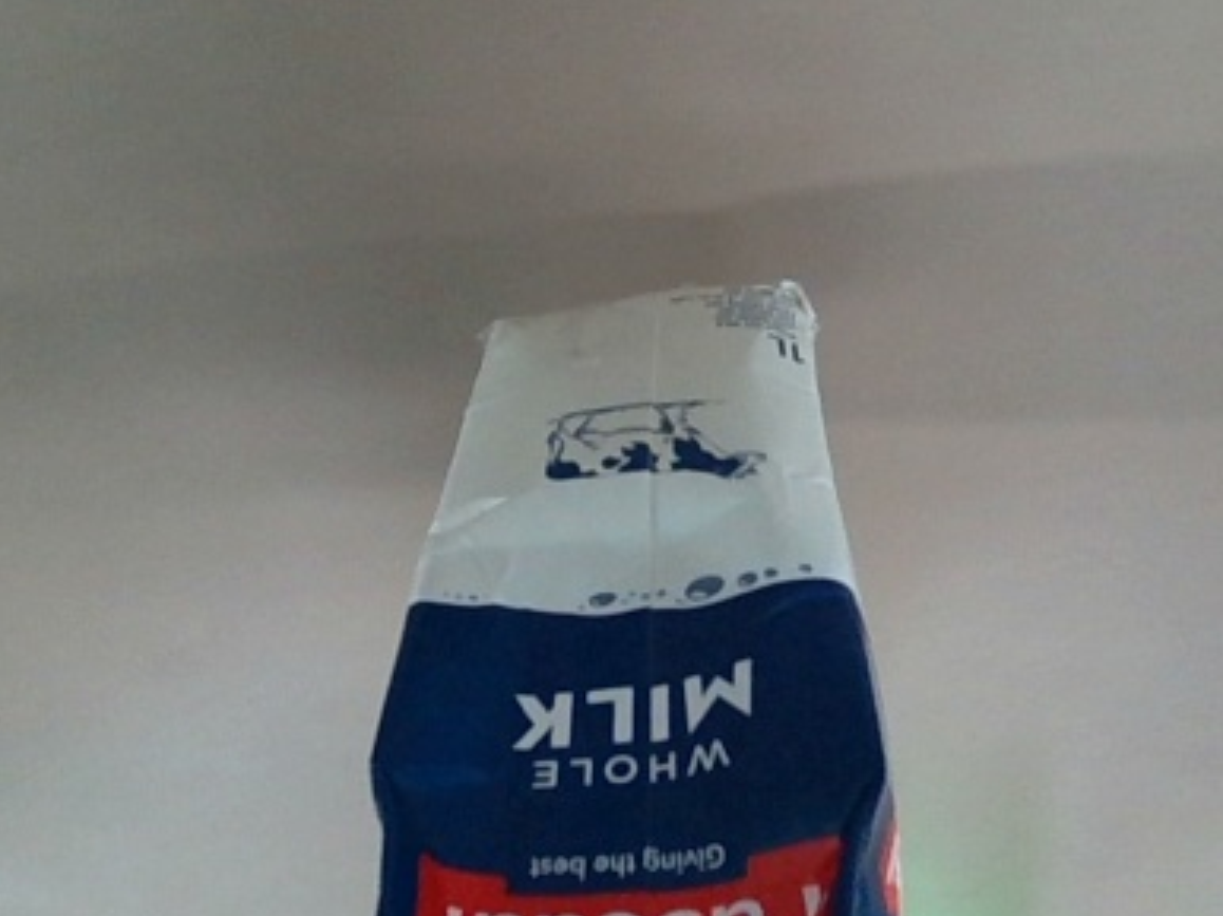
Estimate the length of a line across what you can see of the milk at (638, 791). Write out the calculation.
Real span ~ 6.4 cm
Opposite edges: (373, 772), (891, 810)
Span in the image = sqrt((891 - 373)**2 + (810 - 772)**2) = 519 px
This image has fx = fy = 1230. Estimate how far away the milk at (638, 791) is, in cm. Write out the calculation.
Distance from the camera = focal length * real span / span in the image = 1230 * 6.4 / 519 = 15.2 cm
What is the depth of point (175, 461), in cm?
39.7
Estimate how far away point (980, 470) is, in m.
0.379
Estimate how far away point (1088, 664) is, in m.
0.439
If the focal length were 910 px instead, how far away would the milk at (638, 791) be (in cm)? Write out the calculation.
Distance from the camera = focal length * real span / span in the image = 910 * 6.4 / 519 = 11.2 cm
